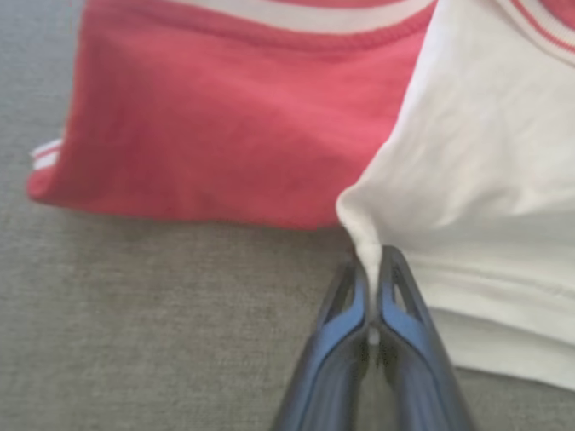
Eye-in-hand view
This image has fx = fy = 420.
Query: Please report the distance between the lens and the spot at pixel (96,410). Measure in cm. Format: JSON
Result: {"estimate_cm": 10.4}
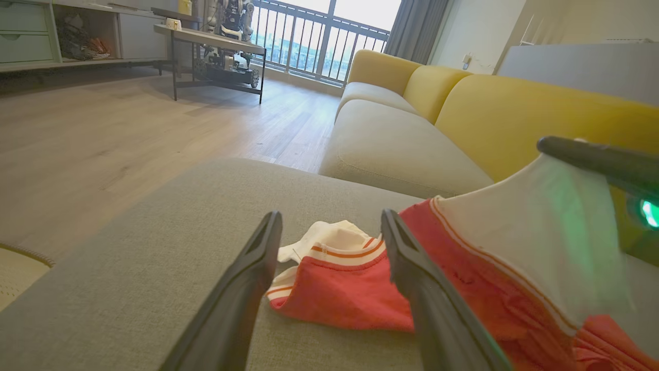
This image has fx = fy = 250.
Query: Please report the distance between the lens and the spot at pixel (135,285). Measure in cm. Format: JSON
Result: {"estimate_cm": 22.1}
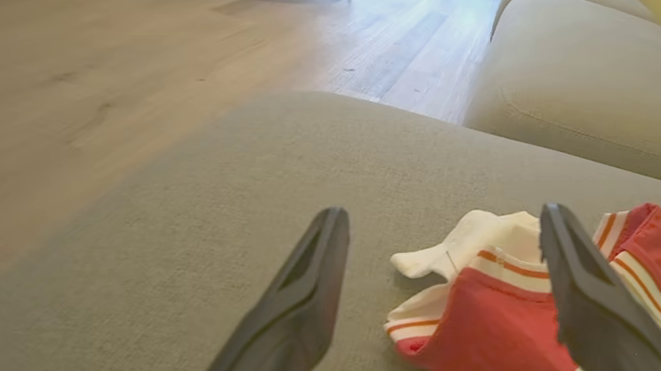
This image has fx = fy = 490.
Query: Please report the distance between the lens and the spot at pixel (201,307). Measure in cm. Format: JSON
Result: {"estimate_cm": 27.4}
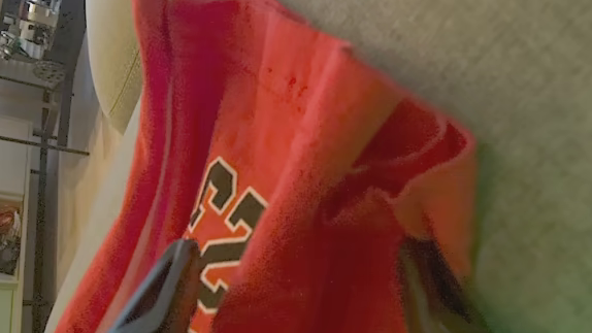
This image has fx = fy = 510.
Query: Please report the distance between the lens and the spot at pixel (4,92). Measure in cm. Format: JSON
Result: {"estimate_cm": 238.2}
